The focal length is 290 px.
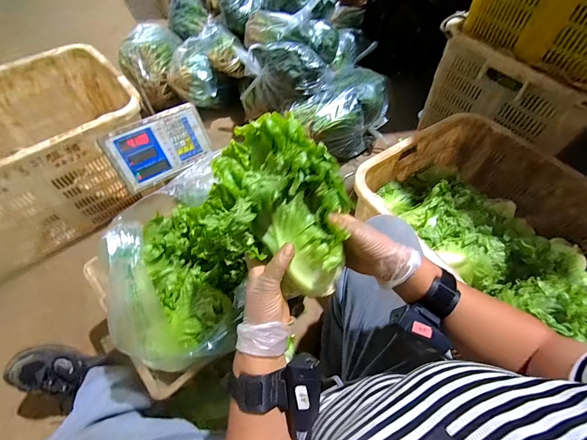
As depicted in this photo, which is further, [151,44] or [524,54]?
[151,44]

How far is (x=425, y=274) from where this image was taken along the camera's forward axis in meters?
0.36

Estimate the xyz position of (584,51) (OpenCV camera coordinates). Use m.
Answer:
(0.616, -0.357, 0.609)

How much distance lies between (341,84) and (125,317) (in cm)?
103.4

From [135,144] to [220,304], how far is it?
1.480 feet

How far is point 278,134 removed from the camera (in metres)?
0.33

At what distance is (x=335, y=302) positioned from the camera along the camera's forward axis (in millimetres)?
574

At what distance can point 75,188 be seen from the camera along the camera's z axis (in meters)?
0.84

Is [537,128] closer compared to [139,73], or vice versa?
[537,128]

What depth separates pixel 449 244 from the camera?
2.204 ft

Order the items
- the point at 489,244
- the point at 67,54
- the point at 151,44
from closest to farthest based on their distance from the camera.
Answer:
the point at 489,244, the point at 67,54, the point at 151,44

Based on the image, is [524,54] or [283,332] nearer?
[283,332]

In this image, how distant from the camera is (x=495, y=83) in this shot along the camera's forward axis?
769 millimetres

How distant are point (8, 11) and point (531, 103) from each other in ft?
8.53

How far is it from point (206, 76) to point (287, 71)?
37.3cm

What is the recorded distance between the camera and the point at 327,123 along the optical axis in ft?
3.32

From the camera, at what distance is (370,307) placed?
0.49 meters

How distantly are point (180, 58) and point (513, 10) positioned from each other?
1121 millimetres

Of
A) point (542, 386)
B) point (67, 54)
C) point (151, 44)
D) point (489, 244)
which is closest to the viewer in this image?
point (542, 386)

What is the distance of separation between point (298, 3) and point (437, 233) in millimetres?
917

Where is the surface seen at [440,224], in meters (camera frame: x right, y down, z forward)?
(0.352, 0.012, 0.691)

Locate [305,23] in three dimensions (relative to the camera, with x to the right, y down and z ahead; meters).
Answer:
(0.043, -0.686, 1.005)

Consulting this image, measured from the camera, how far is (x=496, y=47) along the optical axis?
74.1 centimetres
